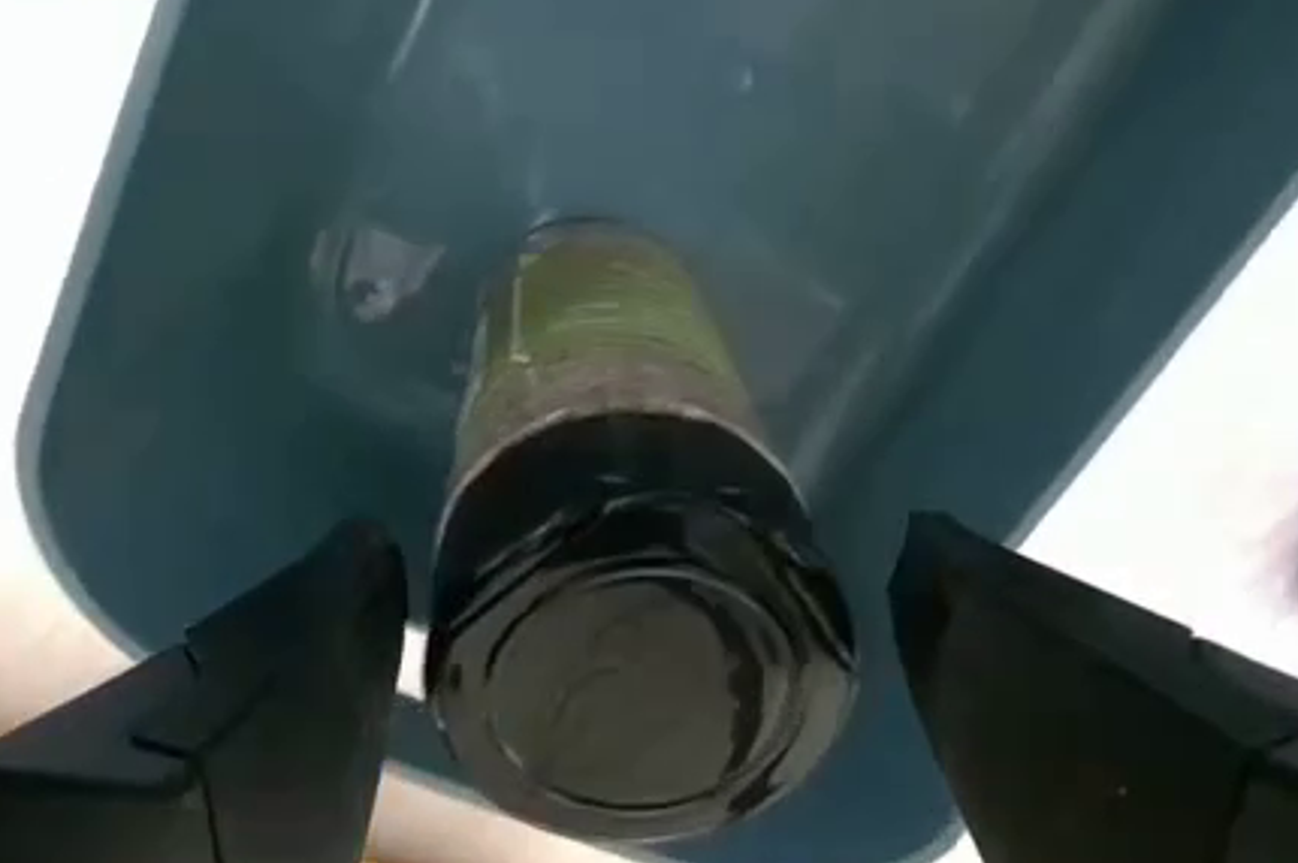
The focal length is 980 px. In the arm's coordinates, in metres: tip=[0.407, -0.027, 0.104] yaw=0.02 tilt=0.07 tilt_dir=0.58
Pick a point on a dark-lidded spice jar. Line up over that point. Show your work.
Dark-lidded spice jar: at (638, 629)
Spot straight below the gripper: (645, 565)
Offset right in the image ~ -0.004 m
Offset up in the image ~ 0.005 m (measured parallel to the ground, though from here the point appears below the landing spot)
Image right, in the arm's axes = (cos(yaw), sin(yaw)) = (cos(0.02), sin(0.02)) = (1.000, 0.020)
Image up, in the arm's axes = (-sin(yaw), cos(yaw)) = (-0.020, 1.000)
Move = offset right * image right + offset up * image up = -0.004 * (1.000, 0.020) + 0.005 * (-0.020, 1.000) = (-0.004, 0.005) m
Target = tip + move = (0.407, -0.027) + (-0.004, 0.005) = (0.403, -0.022) m
Distance to move = sqrt((-0.004)**2 + 0.005**2) = 0.006 m
Lined up to begin with (within 0.02 m)? 0.006 < 0.02, so yes
